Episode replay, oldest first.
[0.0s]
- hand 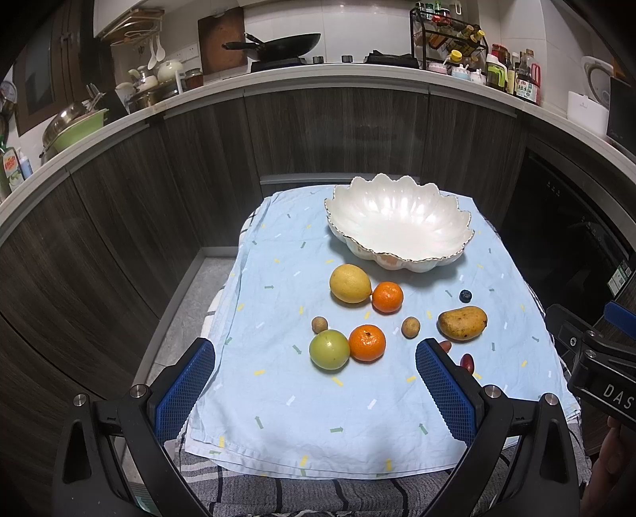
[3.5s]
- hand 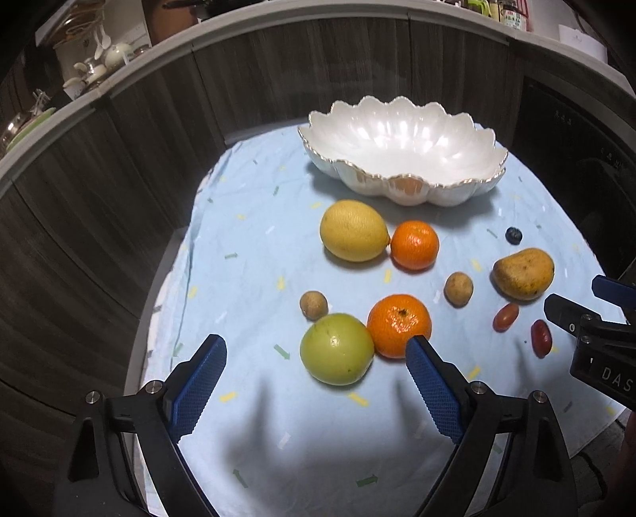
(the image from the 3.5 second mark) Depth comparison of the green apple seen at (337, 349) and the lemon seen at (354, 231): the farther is the lemon.
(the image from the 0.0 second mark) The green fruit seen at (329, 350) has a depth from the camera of 0.266 m.
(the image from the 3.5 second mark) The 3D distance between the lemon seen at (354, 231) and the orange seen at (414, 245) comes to 0.054 m.
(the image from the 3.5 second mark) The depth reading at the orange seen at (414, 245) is 0.195 m.
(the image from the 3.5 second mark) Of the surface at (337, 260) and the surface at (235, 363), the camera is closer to the surface at (235, 363).
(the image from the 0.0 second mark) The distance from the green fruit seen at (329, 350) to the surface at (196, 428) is 0.195 m.
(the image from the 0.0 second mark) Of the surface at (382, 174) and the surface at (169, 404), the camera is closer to the surface at (169, 404).
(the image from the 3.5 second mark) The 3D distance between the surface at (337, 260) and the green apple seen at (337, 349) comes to 0.109 m.
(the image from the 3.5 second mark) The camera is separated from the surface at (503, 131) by 0.564 m.
